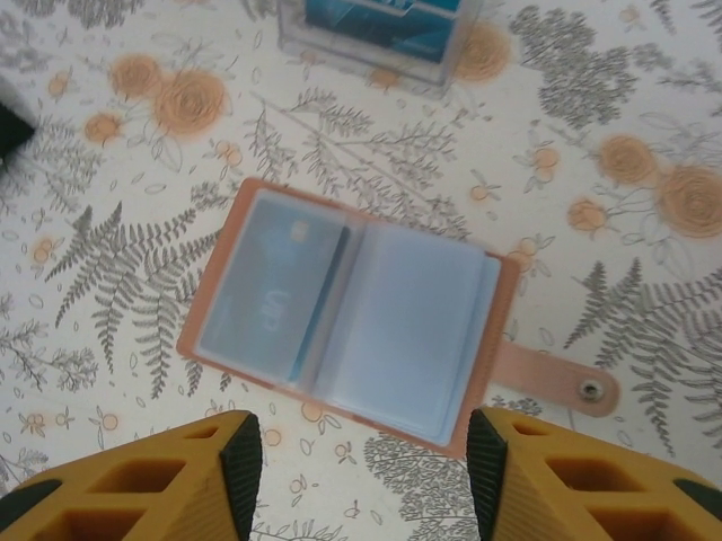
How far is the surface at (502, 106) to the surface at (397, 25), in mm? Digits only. 74
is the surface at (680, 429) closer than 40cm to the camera Yes
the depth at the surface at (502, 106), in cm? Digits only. 25.3
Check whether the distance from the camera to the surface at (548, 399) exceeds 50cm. No
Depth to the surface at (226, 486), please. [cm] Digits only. 7.4
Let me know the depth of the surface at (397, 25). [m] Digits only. 0.243
